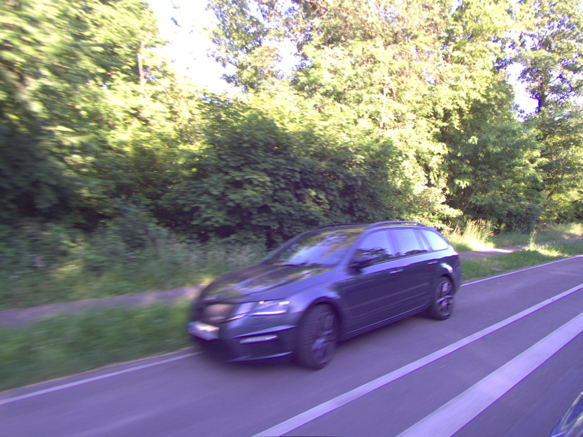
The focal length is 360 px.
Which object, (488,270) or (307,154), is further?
(307,154)

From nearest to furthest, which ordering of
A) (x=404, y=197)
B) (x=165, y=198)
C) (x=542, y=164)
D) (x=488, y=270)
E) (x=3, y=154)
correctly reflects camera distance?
(x=3, y=154), (x=488, y=270), (x=165, y=198), (x=404, y=197), (x=542, y=164)

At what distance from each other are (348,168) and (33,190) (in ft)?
29.2

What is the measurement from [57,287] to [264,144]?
279 inches

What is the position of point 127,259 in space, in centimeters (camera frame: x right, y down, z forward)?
(-397, 96, 891)

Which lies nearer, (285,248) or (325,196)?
(285,248)

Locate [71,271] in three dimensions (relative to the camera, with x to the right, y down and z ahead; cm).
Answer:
(-449, 104, 753)

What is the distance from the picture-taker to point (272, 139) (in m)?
10.9

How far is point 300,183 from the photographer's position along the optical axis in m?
11.7

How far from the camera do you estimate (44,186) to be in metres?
7.50

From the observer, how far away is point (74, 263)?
7.93 metres

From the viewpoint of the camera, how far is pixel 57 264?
7.58 metres

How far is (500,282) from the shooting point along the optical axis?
8297 millimetres

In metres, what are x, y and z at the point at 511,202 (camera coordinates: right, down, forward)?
(13.68, -0.98, 22.12)

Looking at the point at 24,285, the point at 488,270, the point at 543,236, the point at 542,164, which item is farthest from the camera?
the point at 542,164

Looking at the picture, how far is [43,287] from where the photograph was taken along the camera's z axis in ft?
22.7

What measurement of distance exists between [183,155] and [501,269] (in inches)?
404

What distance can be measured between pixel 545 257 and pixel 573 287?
21.7 feet

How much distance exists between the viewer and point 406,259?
488 cm

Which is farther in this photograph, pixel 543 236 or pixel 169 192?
pixel 543 236

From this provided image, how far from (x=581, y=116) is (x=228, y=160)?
32.4 meters

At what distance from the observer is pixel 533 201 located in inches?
991

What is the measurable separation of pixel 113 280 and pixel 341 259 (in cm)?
502
